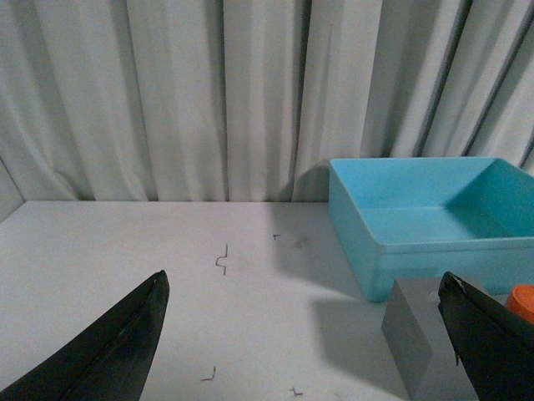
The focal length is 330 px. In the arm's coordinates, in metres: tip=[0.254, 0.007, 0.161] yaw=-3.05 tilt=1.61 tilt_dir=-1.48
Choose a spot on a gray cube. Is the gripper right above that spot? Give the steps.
Gray cube: at (414, 329)
Going straight down, the gripper lands: below the image
Error right in the image: about 0.136 m
Error up in the image: about 0.140 m
Image right, in the arm's axes = (cos(yaw), sin(yaw)) = (cos(-3.05), sin(-3.05)) = (-0.996, -0.091)
Image up, in the arm's axes = (-sin(yaw), cos(yaw)) = (0.091, -0.996)
Move = error right * image right + error up * image up = 0.136 * (-0.996, -0.091) + 0.140 * (0.091, -0.996) = (-0.123, -0.152) m
Goal = tip + move = (0.254, 0.007) + (-0.123, -0.152) = (0.131, -0.145) m
Length of the move = sqrt((-0.123)^2 + (-0.152)^2) = 0.196 m
Lined up (within 0.02 m)? 0.196 >= 0.02, so no
